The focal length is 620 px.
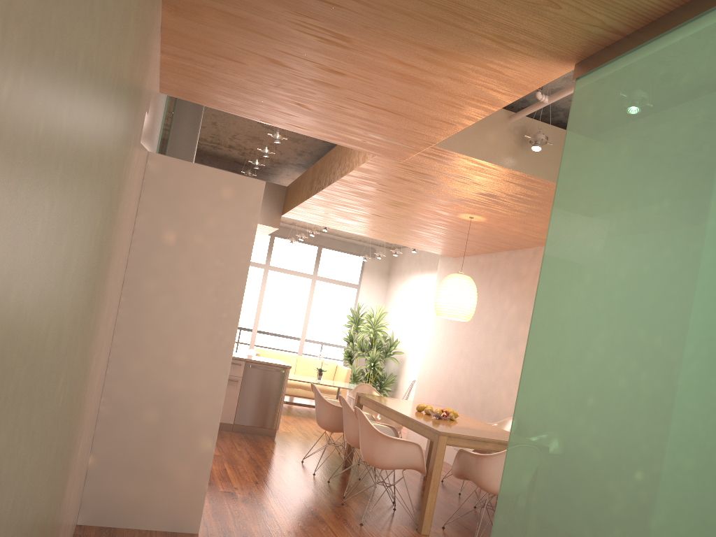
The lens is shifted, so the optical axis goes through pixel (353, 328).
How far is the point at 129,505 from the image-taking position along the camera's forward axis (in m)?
3.77

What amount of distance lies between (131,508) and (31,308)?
308 cm

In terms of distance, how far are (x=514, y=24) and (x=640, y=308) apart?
1.12 meters

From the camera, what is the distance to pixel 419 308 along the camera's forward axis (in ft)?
38.0

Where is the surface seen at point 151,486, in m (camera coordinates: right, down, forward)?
(-1.25, 0.97, 3.81)

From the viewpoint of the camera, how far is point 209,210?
12.6 feet

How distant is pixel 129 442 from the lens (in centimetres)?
375

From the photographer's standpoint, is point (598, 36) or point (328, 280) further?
point (328, 280)

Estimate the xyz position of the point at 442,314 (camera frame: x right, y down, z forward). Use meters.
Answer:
(0.88, -0.14, 6.04)

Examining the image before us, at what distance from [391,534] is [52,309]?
3.85 m

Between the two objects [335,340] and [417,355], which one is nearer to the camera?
[417,355]

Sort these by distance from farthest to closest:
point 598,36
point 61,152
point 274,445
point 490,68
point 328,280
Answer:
point 328,280 > point 274,445 > point 490,68 > point 598,36 > point 61,152

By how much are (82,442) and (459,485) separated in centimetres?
484

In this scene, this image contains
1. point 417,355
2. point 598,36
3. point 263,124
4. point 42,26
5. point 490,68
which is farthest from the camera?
point 417,355

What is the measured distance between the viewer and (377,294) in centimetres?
1336

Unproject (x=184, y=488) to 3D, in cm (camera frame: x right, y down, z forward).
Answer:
(-106, 100, 387)

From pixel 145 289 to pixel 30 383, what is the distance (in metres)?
2.69

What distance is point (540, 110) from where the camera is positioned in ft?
15.7

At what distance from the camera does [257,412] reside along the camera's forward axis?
7506 millimetres

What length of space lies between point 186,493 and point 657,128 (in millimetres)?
3248

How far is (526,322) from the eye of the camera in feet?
22.8

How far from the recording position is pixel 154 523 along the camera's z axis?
12.5ft

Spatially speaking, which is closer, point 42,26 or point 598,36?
point 42,26
